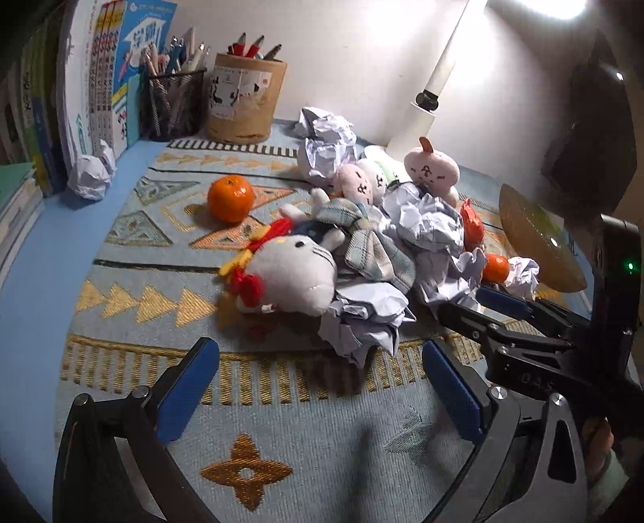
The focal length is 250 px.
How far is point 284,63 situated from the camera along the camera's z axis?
223 millimetres

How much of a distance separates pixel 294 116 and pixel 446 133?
0.984ft

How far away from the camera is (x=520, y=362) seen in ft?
0.290

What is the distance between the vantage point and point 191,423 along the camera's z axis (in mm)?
94

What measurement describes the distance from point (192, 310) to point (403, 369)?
0.457 ft

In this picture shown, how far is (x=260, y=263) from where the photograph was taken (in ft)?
0.415

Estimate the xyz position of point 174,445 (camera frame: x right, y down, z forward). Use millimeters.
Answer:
(-71, 87, 83)

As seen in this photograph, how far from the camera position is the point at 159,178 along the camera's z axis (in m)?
0.200

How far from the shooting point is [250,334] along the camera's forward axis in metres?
0.136

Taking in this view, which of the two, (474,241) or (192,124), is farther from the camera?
(192,124)

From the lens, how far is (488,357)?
10.9 centimetres

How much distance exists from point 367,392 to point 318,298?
6.8 centimetres

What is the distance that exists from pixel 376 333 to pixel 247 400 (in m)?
0.075

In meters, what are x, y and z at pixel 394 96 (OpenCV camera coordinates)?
(0.128, -0.292, 0.331)

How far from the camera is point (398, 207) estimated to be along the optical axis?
19.7cm

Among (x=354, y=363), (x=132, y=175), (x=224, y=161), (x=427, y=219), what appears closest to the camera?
(x=354, y=363)

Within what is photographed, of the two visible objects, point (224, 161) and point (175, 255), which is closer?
point (175, 255)
